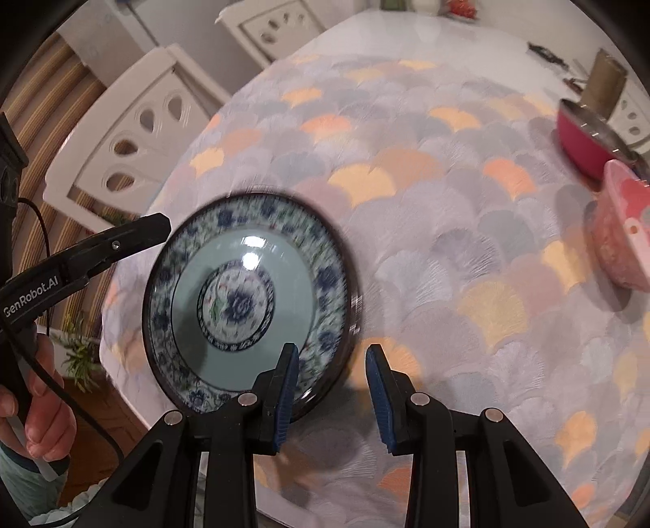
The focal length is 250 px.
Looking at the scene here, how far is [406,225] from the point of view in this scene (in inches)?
6.89

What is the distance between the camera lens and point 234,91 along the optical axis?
0.38 m

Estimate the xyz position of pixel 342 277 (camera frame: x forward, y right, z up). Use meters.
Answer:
(0.150, 0.009, 0.007)

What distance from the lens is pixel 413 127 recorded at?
202mm

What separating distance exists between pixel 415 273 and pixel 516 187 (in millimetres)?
136

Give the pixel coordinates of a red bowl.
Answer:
(588, 137)

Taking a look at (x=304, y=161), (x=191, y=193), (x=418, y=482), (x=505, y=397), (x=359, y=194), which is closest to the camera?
(x=418, y=482)

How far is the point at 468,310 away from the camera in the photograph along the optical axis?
0.15 m

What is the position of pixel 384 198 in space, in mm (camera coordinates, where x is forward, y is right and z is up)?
(185, 45, 71)

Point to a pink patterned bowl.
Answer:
(624, 231)

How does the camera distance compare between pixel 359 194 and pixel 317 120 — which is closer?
pixel 359 194

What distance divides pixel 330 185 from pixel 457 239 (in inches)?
4.38

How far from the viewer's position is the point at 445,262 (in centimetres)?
16.2

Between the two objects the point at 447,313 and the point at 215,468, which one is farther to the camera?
the point at 447,313

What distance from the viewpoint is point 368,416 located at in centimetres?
14.5

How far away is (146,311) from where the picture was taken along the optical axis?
16.9 centimetres

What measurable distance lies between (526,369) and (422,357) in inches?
3.27

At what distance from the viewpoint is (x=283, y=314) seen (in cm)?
16.1

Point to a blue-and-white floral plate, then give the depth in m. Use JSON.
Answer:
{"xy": [243, 300], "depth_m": 0.169}

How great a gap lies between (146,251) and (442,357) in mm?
305
